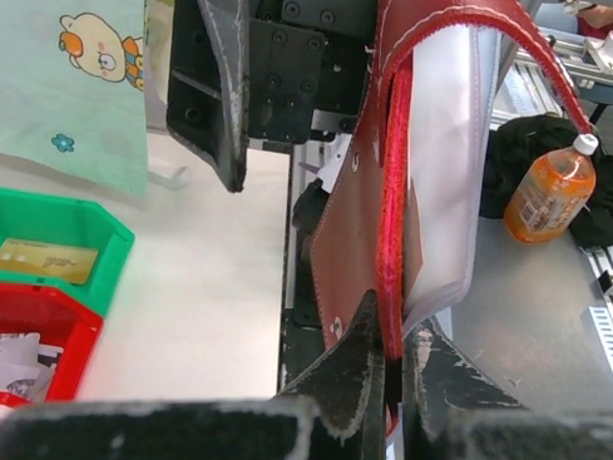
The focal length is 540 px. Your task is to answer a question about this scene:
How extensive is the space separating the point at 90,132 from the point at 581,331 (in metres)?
0.70

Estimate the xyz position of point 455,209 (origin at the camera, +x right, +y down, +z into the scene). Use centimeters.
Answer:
(3.4, -0.4, 11.8)

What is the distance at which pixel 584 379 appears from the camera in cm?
69.7

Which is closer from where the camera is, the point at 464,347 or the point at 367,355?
the point at 367,355

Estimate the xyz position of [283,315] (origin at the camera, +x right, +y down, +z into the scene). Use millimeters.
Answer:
(-25, 107, 700)

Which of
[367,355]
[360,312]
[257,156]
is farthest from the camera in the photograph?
[257,156]

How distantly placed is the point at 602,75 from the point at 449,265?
1465 mm

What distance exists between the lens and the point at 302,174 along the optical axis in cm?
87.0

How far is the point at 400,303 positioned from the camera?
11.8cm

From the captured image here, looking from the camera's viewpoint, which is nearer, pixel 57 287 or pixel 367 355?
pixel 367 355

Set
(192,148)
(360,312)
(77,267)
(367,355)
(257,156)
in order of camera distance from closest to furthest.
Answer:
(367,355) → (360,312) → (192,148) → (77,267) → (257,156)

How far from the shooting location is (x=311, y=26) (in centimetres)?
23.3

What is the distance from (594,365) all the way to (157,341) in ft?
1.91

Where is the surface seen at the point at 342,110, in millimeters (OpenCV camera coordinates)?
(18, -57, 259)

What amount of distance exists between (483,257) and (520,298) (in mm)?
87

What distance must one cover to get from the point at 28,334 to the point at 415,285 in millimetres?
602

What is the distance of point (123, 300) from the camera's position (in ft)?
2.23

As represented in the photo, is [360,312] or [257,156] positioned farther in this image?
[257,156]

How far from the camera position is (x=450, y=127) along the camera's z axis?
120 mm

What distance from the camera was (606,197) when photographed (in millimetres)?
881

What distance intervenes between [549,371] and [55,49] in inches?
27.50

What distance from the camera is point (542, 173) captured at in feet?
2.52

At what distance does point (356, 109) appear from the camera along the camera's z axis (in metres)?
0.26
